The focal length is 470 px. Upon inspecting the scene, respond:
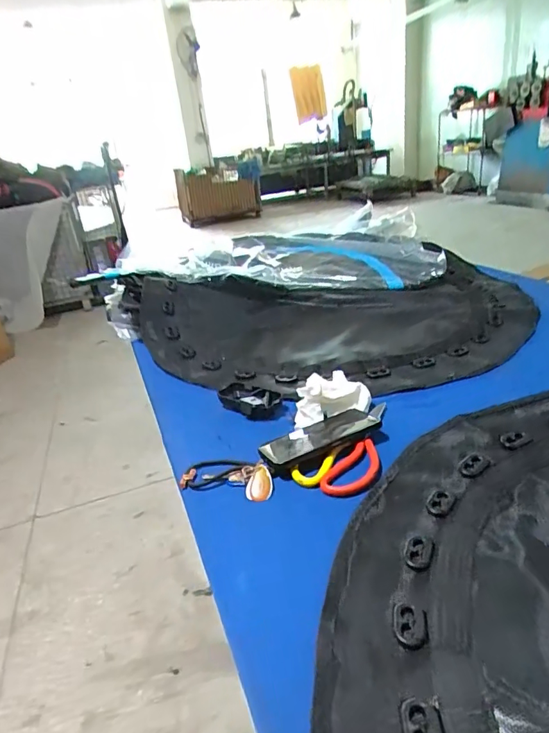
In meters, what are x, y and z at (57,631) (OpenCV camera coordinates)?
(-0.586, 0.716, 1.261)

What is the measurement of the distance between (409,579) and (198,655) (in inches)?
35.44

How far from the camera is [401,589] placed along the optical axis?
42.9cm

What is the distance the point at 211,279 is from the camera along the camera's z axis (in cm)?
115.8

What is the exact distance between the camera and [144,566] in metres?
1.403

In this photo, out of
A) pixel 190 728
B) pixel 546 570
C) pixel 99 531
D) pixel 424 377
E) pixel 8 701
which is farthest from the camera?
pixel 99 531

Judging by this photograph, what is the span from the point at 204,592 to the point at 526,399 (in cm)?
99.6

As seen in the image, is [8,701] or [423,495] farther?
[8,701]

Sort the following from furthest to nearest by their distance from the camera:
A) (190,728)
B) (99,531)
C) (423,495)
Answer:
(99,531)
(190,728)
(423,495)

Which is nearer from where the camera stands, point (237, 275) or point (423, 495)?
point (423, 495)

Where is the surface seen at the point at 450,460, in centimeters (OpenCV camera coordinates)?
(22.0, 11.8, 58.4)

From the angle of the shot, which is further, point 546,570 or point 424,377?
point 424,377

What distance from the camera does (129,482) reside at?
1781 mm

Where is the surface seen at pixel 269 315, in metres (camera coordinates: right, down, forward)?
(-0.013, -0.122, 1.116)

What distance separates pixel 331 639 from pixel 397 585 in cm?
8.5

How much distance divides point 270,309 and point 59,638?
3.386ft

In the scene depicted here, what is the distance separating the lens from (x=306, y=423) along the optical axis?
2.267 feet

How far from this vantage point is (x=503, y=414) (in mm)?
672

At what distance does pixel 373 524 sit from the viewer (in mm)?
503

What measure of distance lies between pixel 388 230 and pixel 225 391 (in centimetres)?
97.6

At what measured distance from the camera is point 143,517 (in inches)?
61.50

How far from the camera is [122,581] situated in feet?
4.473

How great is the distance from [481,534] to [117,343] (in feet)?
8.628
